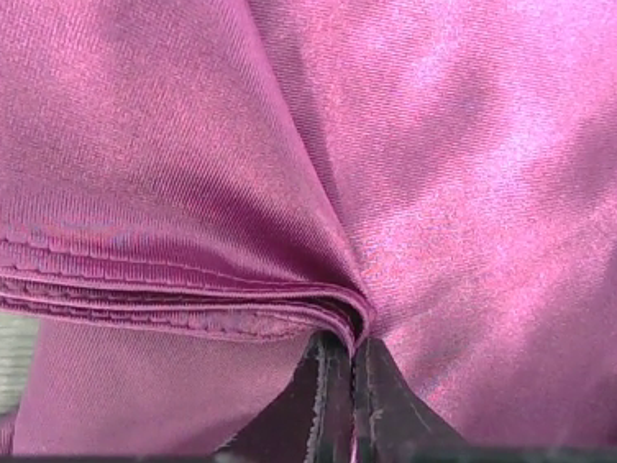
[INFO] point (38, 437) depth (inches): 6.3
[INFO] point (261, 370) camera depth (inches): 6.3
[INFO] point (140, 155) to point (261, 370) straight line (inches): 2.3
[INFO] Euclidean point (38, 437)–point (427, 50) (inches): 5.1
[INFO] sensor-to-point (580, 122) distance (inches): 5.4
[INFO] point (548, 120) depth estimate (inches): 5.3
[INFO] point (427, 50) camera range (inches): 5.2
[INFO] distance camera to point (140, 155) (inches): 5.4
